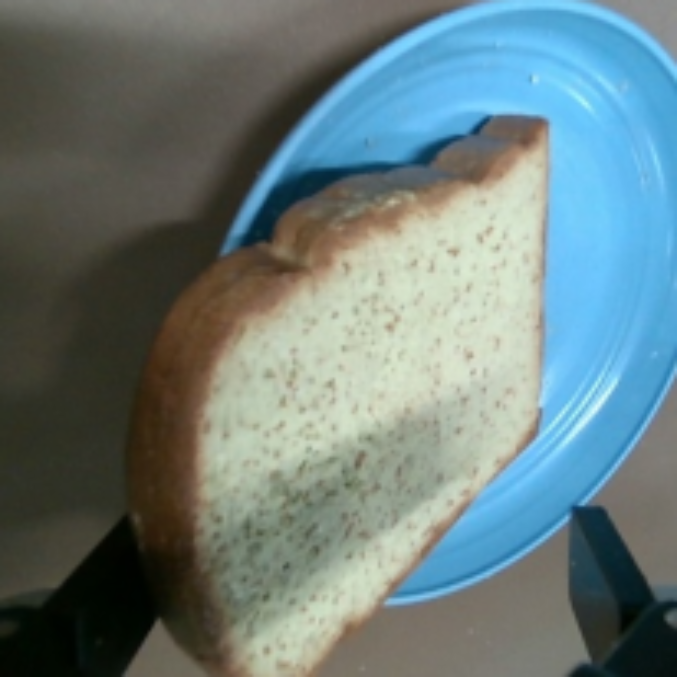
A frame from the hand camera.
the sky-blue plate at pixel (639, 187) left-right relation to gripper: right
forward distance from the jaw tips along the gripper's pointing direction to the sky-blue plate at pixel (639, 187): 9 cm
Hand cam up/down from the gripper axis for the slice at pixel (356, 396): up
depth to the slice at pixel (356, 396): 15 cm
